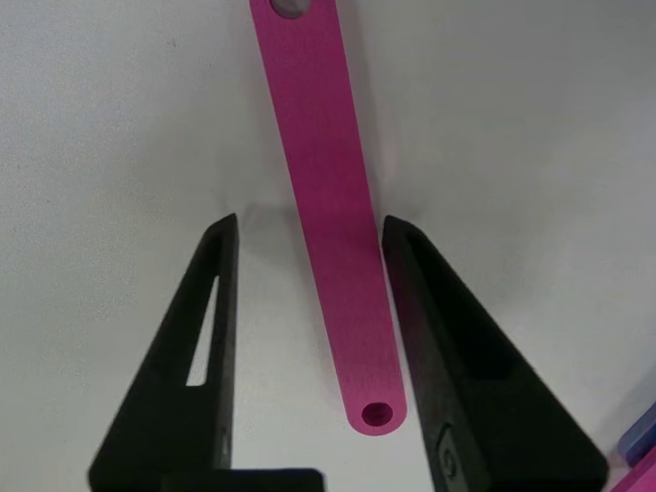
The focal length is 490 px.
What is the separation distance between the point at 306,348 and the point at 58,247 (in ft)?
0.241

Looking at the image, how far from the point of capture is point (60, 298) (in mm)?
127

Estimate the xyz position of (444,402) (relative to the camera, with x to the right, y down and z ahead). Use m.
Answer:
(0.019, 0.026, 0.082)

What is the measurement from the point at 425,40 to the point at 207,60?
5.0cm

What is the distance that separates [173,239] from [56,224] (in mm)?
31

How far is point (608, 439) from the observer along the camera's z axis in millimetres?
161

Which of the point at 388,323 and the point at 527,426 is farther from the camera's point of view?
the point at 388,323

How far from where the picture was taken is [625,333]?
147 millimetres

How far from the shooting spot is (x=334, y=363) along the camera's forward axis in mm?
142

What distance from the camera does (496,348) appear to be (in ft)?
0.280

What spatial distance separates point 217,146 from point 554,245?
92mm

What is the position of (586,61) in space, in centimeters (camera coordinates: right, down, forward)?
(5.9, -4.2, 11.8)

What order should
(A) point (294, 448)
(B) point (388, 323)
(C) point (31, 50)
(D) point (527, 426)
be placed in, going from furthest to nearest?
(A) point (294, 448), (B) point (388, 323), (C) point (31, 50), (D) point (527, 426)

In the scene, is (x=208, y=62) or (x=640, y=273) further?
(x=640, y=273)

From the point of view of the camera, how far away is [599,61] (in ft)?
0.389

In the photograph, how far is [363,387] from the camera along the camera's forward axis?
0.449 feet

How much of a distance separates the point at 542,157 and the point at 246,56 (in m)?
0.076

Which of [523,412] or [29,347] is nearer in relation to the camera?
[523,412]

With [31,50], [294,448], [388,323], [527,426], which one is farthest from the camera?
[294,448]

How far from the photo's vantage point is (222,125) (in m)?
0.115

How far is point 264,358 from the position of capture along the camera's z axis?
0.140 metres

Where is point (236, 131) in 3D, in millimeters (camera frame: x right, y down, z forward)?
(-22, -28, 116)

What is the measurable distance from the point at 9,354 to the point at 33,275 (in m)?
0.028
